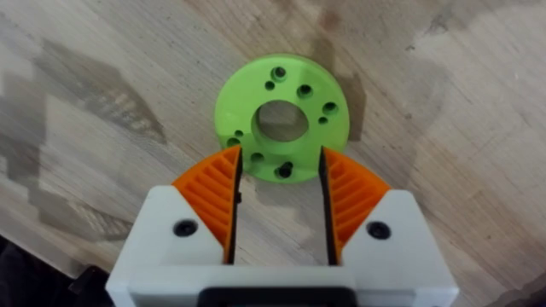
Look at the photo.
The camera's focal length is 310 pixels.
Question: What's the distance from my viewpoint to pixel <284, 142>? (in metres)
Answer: 0.231 metres

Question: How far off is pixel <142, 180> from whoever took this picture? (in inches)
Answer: 10.8 inches

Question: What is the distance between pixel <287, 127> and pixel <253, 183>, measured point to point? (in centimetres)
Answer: 6.0 centimetres

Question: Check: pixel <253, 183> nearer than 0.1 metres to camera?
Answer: No

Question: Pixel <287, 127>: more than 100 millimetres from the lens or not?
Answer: Yes

